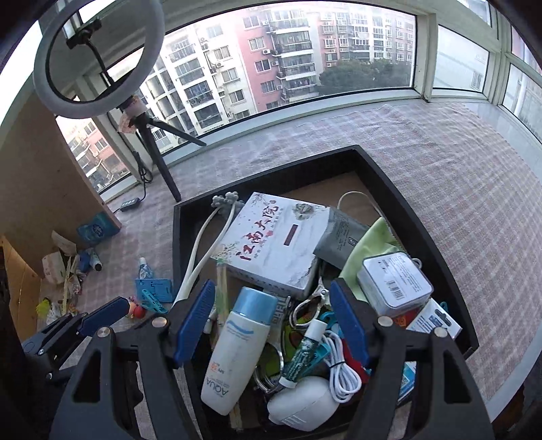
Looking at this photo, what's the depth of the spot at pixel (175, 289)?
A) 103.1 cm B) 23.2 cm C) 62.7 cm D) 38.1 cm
B
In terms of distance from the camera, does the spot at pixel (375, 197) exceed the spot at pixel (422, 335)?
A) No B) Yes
B
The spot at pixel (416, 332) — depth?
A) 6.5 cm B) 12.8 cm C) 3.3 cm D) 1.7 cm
A
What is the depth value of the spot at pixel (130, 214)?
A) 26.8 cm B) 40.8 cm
B
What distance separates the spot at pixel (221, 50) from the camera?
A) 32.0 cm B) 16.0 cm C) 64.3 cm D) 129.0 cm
A
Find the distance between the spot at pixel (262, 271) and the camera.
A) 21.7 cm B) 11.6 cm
A
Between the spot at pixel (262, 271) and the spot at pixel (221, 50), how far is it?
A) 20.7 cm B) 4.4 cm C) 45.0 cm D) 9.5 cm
C
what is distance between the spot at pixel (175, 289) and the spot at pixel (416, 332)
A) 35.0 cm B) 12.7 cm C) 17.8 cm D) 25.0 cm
D
